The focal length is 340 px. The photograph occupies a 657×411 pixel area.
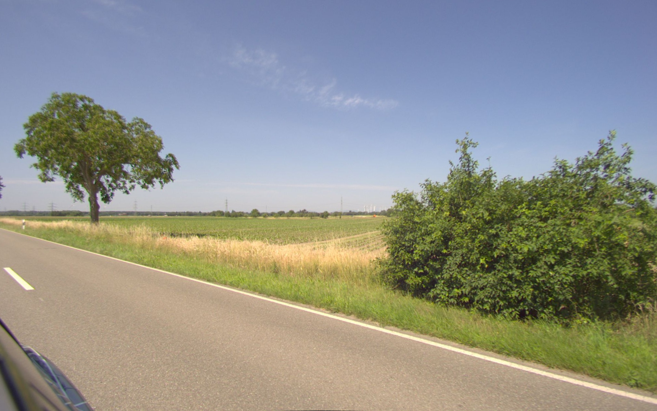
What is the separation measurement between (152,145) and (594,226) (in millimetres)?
28201

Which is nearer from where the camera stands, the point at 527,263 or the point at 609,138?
the point at 527,263

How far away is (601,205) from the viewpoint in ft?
17.4

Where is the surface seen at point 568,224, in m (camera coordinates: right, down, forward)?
(3.27, 0.26, 4.55)

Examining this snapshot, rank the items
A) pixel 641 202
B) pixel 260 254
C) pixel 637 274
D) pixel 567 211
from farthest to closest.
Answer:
pixel 260 254, pixel 567 211, pixel 641 202, pixel 637 274

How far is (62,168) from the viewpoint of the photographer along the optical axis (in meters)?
27.6

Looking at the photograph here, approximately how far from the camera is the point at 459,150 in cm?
548

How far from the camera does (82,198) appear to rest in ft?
99.3

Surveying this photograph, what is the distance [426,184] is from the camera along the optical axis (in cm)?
741

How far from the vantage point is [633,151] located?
5.16 m

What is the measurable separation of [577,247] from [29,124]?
31.6 metres

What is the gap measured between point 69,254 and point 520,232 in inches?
592

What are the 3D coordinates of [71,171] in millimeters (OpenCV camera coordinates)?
(-20027, -2534, 27163)

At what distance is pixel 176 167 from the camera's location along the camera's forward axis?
1179 inches

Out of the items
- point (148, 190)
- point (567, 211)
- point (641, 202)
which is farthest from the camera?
point (148, 190)

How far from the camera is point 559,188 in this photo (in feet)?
17.6

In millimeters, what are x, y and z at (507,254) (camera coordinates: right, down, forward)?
(2821, 745, 5235)

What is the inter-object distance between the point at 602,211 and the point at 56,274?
38.1 ft

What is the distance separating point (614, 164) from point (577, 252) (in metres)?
1.56

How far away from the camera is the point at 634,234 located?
458 centimetres

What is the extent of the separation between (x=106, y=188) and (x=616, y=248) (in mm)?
34281

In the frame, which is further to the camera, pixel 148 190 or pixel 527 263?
pixel 148 190

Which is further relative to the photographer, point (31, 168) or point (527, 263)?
point (31, 168)
